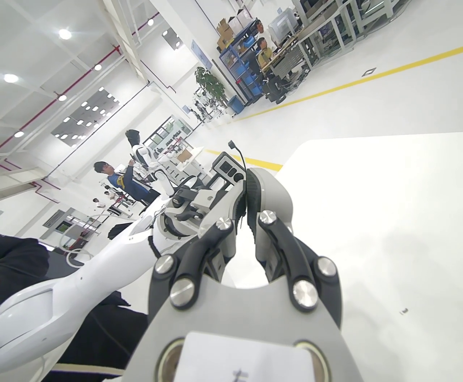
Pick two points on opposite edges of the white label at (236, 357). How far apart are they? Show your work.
True size ≈ 3.6 cm
Endpoints: (180, 357), (310, 357)
Size in the image = 310 − 180 = 130 px
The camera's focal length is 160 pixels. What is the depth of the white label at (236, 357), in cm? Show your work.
Distance = focal length × true size / size in the image = 160 × 3.6 / 130 = 4.4 cm
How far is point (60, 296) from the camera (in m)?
0.302
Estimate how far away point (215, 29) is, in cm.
416.2
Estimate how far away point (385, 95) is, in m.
1.588
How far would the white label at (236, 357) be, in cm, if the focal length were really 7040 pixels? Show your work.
Distance = focal length × true size / size in the image = 7040 × 3.6 / 130 = 195.0 cm
